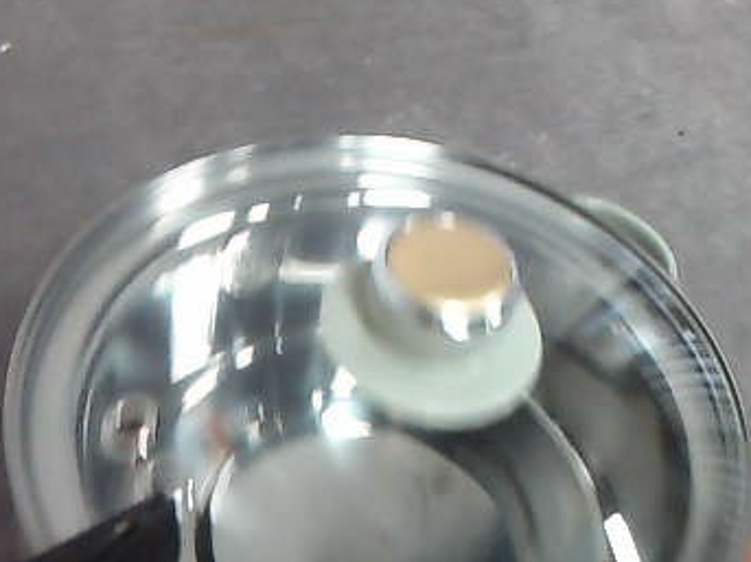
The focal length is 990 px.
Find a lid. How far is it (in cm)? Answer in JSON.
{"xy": [500, 543], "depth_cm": 43.1}
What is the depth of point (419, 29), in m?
0.716
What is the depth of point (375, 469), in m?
0.450
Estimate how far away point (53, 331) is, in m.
0.310
